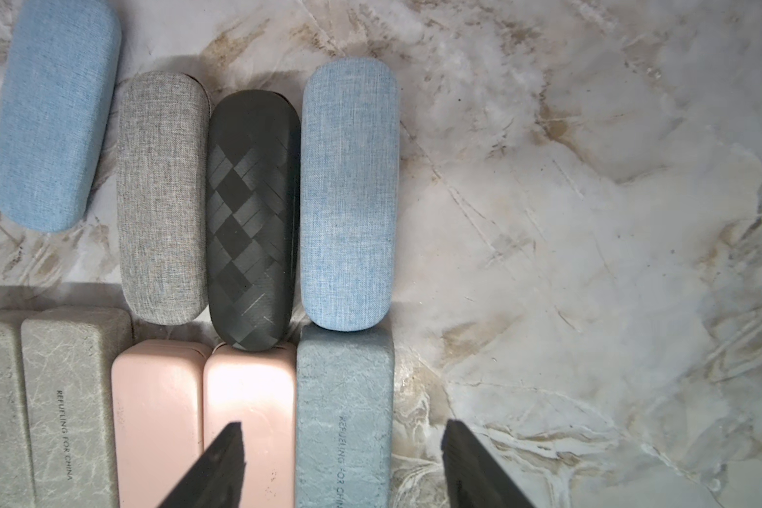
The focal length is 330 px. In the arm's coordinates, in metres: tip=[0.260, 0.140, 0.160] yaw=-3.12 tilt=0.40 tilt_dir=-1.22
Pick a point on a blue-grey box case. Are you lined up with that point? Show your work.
Blue-grey box case: at (343, 443)
Where the gripper would land: (373, 321)
Offset right in the picture ~ -0.019 m
Offset up in the picture ~ -0.078 m
Picture right, in the arm's axes = (cos(yaw), sin(yaw)) = (cos(-3.12), sin(-3.12)) = (-1.000, -0.022)
Picture up, in the arm's axes = (-sin(yaw), cos(yaw)) = (0.022, -1.000)
Move = offset right * picture right + offset up * picture up = -0.019 * (-1.000, -0.022) + (-0.078) * (0.022, -1.000) = (0.017, 0.078) m
Target = tip + move = (0.260, 0.140) + (0.017, 0.078) = (0.277, 0.218) m
Length of the move = sqrt(0.017**2 + 0.078**2) = 0.080 m
Lined up (within 0.02 m)? 0.080 >= 0.02, so no
